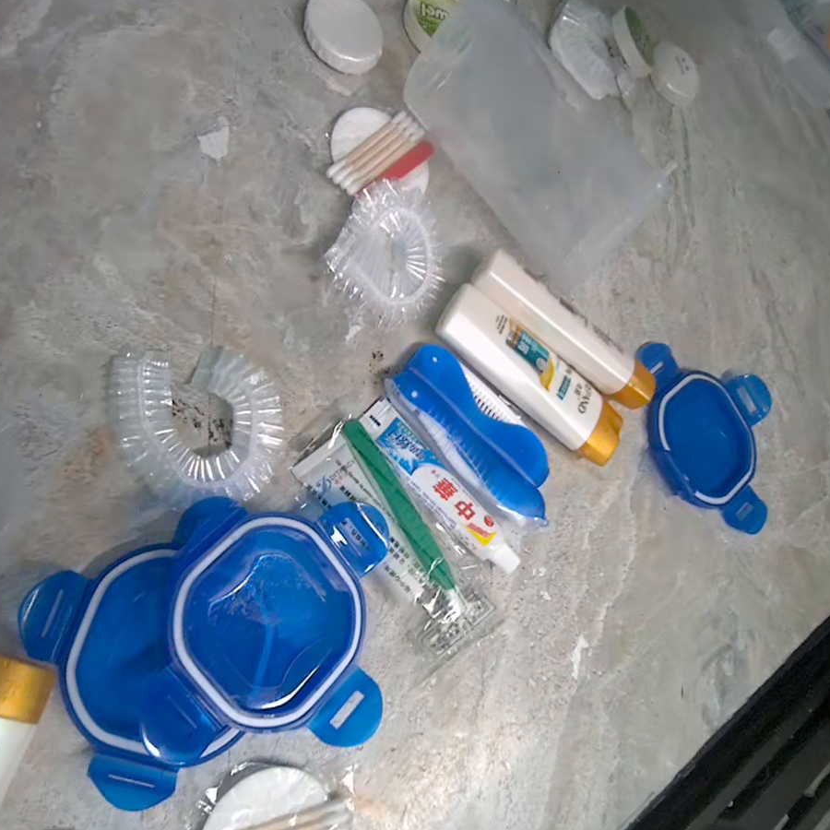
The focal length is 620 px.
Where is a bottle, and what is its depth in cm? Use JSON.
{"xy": [495, 343], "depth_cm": 33.4}
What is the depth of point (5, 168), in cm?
27.6
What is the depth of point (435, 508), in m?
0.316
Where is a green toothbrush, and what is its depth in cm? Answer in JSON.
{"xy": [360, 440], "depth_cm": 30.7}
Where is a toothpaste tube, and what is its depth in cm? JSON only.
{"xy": [428, 478], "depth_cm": 31.6}
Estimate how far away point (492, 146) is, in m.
0.382
